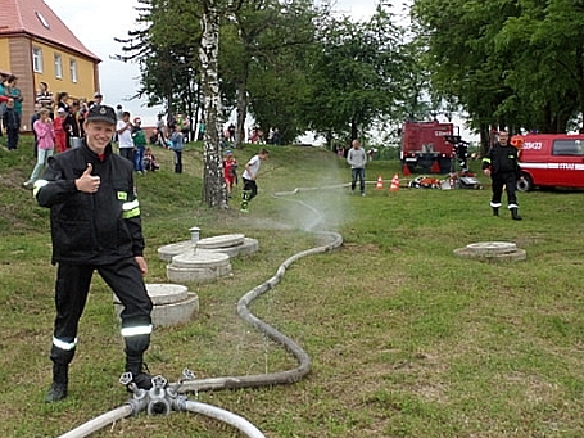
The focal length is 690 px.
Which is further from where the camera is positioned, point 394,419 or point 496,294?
point 496,294

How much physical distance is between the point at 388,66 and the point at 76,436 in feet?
141

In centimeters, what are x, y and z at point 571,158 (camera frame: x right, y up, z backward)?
(873, 189, -2198)

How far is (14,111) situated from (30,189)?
109 inches

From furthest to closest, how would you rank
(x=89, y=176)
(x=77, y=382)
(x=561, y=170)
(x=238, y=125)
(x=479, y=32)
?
(x=238, y=125)
(x=479, y=32)
(x=561, y=170)
(x=77, y=382)
(x=89, y=176)

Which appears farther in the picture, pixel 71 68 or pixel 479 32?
pixel 71 68

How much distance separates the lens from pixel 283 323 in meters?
6.41

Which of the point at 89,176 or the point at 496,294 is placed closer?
the point at 89,176

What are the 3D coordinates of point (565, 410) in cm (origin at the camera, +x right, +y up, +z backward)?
(168, -118, -434)

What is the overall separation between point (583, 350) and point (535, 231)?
7.12 m

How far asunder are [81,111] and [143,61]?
1489 inches

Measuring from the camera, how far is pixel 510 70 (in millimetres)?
25275

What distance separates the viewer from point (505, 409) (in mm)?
4321

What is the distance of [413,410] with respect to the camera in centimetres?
428

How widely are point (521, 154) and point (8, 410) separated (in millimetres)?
21319

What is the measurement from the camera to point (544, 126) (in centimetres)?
3028

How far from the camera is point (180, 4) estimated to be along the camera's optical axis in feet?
48.7

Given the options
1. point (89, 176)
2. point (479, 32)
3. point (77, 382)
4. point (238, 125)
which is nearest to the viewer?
point (89, 176)

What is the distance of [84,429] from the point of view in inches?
151

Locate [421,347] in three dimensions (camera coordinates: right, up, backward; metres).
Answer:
(1.03, -1.02, -5.55)

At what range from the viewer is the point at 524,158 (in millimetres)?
23122

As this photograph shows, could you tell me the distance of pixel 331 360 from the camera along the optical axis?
531 cm

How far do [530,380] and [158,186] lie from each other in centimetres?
1325
